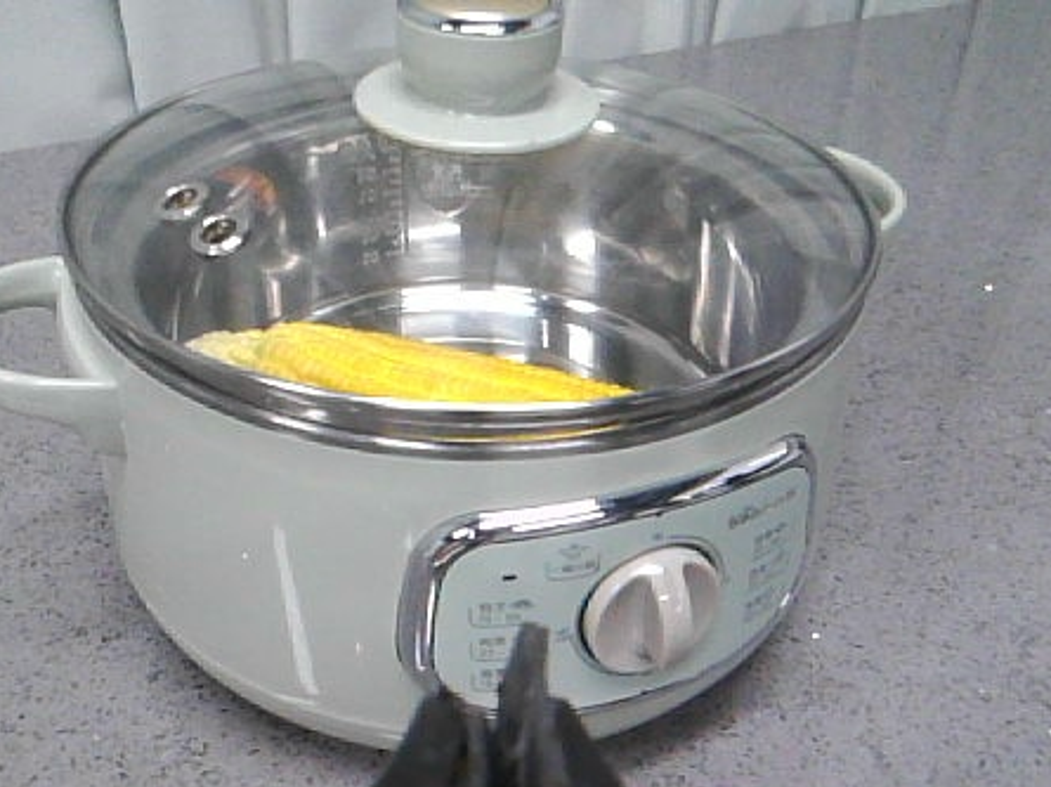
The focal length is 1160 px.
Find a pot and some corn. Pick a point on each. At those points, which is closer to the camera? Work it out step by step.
Pot: pixel (350, 554), depth ≈ 28.7 cm
Corn: pixel (350, 360), depth ≈ 35.9 cm
Depths: 28.7 < 35.9
Closer: pot
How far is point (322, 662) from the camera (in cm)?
31.6
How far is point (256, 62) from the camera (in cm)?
70.4
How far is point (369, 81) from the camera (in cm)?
32.9
